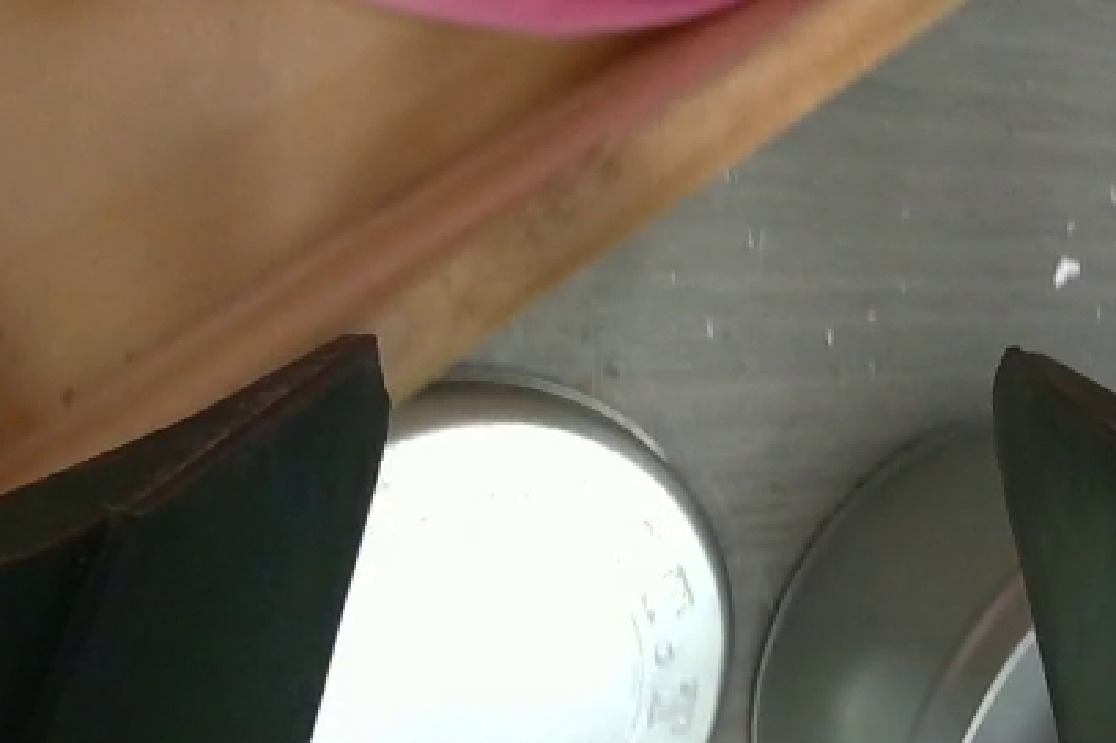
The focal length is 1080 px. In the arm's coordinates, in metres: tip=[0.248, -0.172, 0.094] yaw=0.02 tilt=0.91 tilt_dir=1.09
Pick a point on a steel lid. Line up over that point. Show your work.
Steel lid: at (527, 664)
Where the gripper would land: (484, 287)
Offset right in the picture: about 0.003 m
Offset up in the picture: about -0.077 m
Picture right, in the arm's axes = (cos(yaw), sin(yaw)) = (cos(0.02), sin(0.02)) = (1.000, 0.020)
Picture up, in the arm's axes = (-sin(yaw), cos(yaw)) = (-0.020, 1.000)
Move = offset right * picture right + offset up * picture up = 0.003 * (1.000, 0.020) + (-0.077) * (-0.020, 1.000) = (0.005, -0.077) m
New position = tip + move = (0.248, -0.172) + (0.005, -0.077) = (0.253, -0.249) m
Length of the move = sqrt(0.005^2 + (-0.077)^2) = 0.077 m
Lined up before the move (within 0.02 m)? 0.077 >= 0.02, so no
